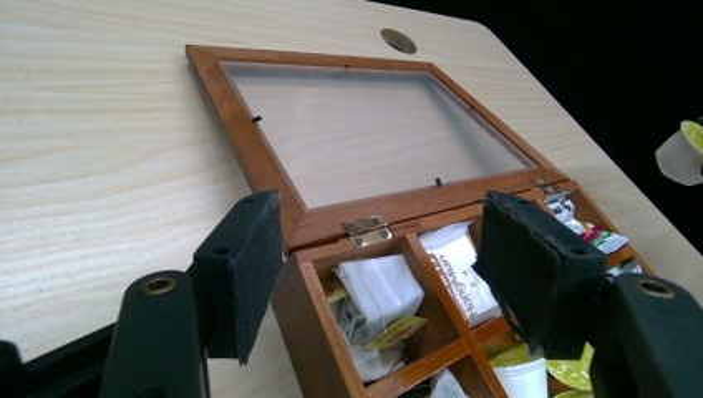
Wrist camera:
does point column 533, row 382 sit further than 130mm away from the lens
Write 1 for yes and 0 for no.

1

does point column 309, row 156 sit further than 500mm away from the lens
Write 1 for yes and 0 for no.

0

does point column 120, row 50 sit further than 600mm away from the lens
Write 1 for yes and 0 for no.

0

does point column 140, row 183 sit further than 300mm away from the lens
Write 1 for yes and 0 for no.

0

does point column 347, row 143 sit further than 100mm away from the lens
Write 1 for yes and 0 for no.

1

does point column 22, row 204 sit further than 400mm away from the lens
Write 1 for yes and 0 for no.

0

